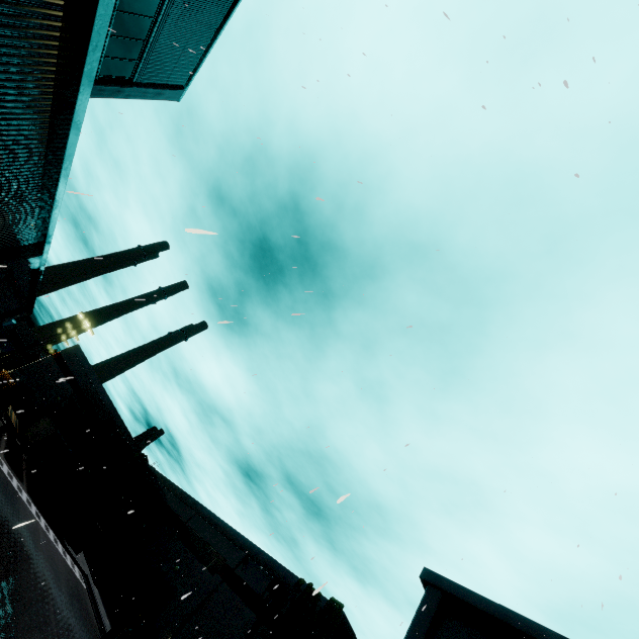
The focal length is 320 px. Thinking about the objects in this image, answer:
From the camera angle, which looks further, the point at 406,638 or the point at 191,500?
the point at 191,500

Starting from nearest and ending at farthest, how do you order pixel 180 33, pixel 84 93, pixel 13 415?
1. pixel 84 93
2. pixel 180 33
3. pixel 13 415

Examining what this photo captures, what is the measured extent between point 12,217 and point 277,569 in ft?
99.3

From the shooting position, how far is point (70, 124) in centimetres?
260

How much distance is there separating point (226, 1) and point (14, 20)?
15039mm

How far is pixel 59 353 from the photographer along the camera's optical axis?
47.0m

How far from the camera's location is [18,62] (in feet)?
7.19

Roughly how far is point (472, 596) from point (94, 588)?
106 feet

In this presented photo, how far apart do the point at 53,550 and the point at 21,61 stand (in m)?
35.5

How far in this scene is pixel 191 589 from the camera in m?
27.3

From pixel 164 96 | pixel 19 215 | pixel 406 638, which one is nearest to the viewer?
pixel 19 215

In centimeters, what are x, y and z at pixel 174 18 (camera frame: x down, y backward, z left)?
(-1143, -1238, 553)

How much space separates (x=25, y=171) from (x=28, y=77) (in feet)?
5.08

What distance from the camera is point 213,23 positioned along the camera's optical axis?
1334 centimetres

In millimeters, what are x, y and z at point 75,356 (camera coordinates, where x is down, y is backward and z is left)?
(5564, -48420, 36505)

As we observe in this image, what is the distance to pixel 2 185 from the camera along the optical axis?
3.56m

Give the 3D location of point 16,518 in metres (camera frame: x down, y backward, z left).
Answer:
(12.95, -21.05, 19.71)

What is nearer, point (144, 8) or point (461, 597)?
point (144, 8)

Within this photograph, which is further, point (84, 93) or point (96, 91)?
point (96, 91)

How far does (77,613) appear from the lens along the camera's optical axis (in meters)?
21.1

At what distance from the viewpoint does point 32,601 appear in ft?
50.4

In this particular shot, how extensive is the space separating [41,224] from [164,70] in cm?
1457

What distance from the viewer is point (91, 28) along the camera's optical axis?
1855mm
